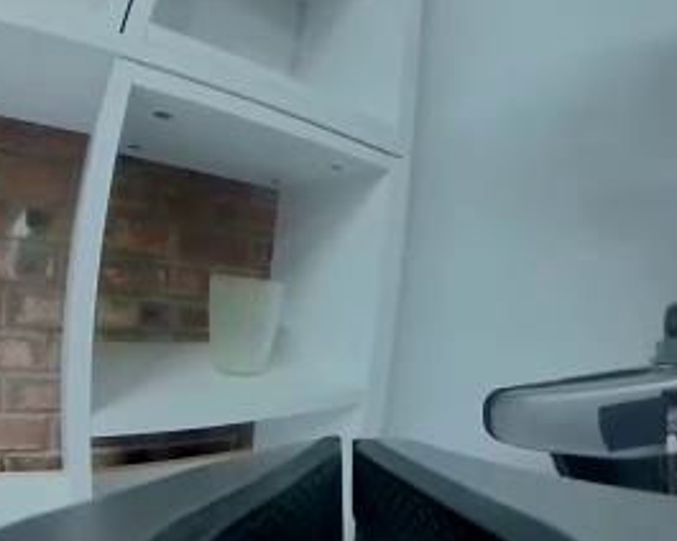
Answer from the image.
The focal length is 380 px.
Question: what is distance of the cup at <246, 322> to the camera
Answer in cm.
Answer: 36.2 cm.

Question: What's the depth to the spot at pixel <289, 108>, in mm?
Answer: 304 mm.

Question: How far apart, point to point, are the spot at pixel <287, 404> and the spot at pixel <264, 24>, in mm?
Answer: 545 mm.

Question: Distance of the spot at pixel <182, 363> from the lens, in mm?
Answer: 383 mm.

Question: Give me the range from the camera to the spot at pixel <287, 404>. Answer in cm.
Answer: 32.9 cm.

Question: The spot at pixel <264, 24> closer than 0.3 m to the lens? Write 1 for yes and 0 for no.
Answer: 0

